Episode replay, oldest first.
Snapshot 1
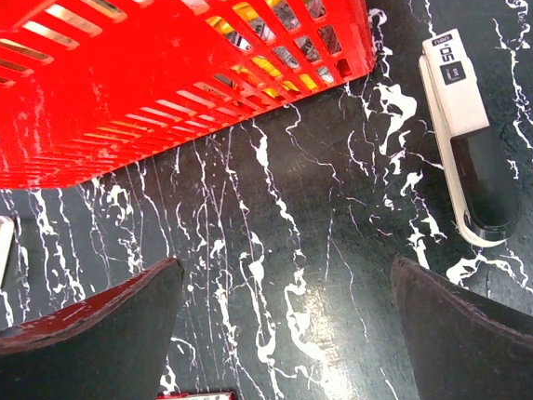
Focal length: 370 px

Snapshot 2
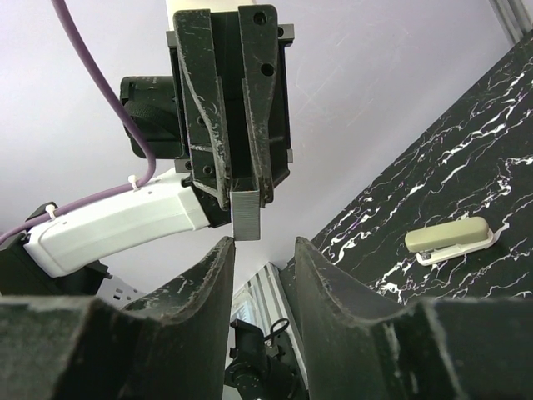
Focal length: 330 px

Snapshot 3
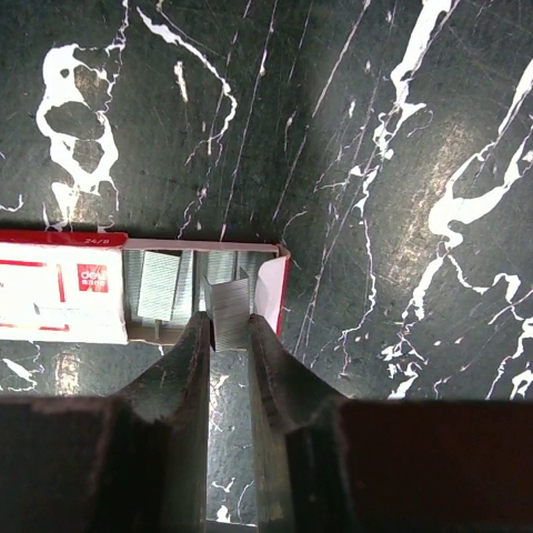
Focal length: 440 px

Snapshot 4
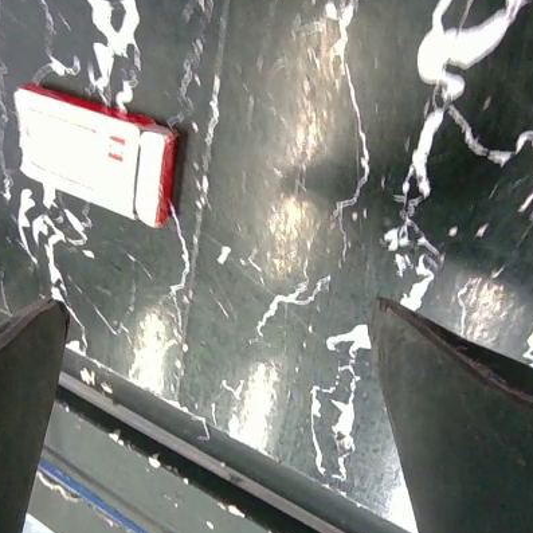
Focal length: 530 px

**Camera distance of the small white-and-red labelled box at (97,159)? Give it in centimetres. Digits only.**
21.5

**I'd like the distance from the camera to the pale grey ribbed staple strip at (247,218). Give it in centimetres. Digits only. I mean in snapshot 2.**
14.1

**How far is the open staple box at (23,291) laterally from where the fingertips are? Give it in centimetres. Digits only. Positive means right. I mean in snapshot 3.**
-7.1

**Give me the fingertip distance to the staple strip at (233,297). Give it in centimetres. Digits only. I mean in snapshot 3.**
1.4

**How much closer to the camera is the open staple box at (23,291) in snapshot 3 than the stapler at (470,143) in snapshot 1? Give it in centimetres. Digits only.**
7.2

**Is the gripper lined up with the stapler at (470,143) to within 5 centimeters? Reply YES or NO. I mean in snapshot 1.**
NO

